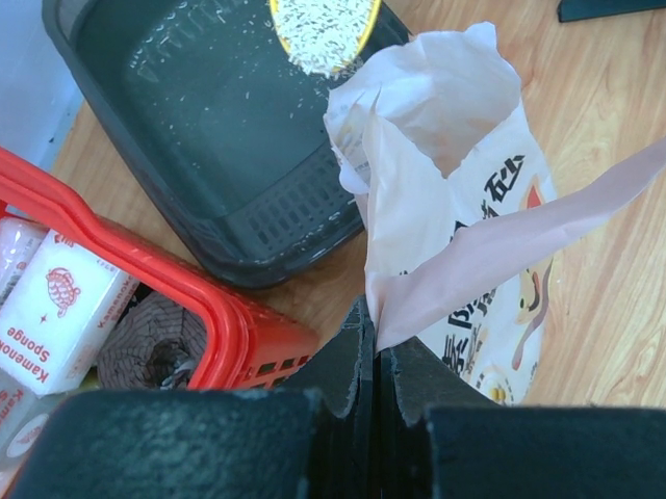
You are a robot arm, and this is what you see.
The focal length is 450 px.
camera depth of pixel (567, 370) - 357 millimetres
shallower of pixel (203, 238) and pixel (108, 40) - pixel (203, 238)
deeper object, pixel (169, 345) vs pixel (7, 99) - pixel (7, 99)
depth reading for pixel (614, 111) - 376 millimetres
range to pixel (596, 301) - 358 millimetres
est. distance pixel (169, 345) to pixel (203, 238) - 89 millimetres
